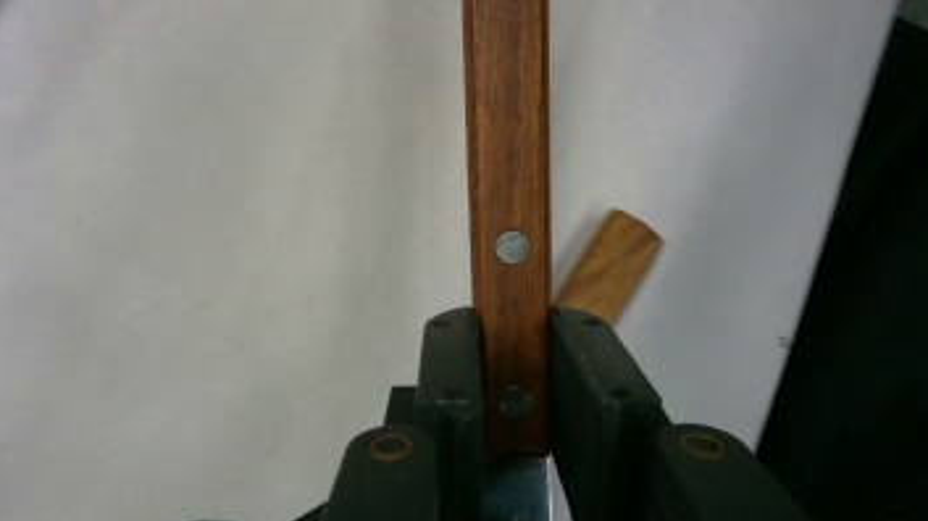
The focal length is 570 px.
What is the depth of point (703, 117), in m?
0.16
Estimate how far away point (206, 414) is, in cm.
13.6
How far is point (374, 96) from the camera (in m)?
0.15
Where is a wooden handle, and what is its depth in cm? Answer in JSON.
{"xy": [516, 138], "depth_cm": 9.1}
